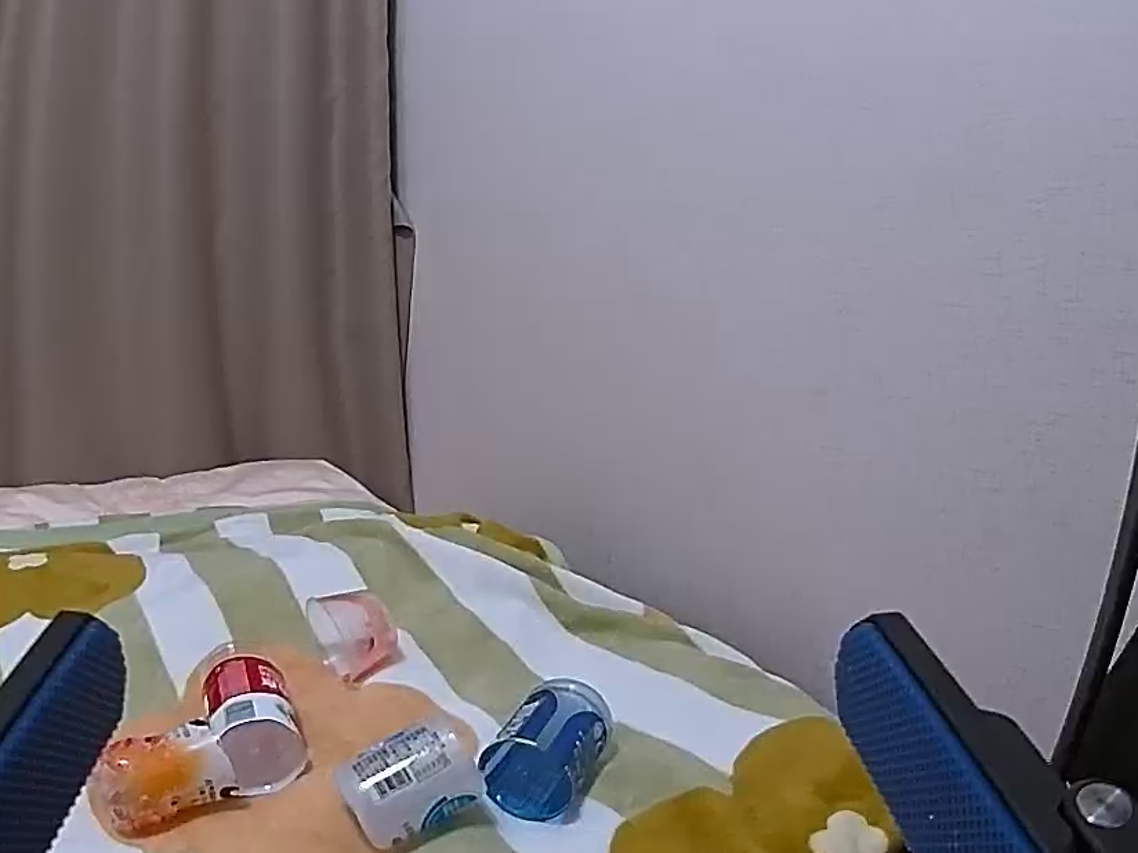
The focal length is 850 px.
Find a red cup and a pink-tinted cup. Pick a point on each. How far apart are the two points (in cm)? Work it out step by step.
Red cup: at (252, 715), depth ~ 49.8 cm
Pink-tinted cup: at (354, 634), depth ~ 62.8 cm
Difference in the image plane ~ 5.2 cm
Depth difference = 62.8 - 49.8 = 13.0 cm
Straight-line distance = sqrt(difference in the image plane**2 + depth difference**2) = sqrt(5.2**2 + 13.0**2) = 14.0 cm
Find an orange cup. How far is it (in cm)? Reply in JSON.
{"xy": [158, 779], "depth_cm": 44.9}
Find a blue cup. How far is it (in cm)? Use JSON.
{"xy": [546, 748], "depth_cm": 47.3}
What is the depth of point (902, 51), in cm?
63.3
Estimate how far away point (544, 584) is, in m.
0.752
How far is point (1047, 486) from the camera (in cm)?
55.2
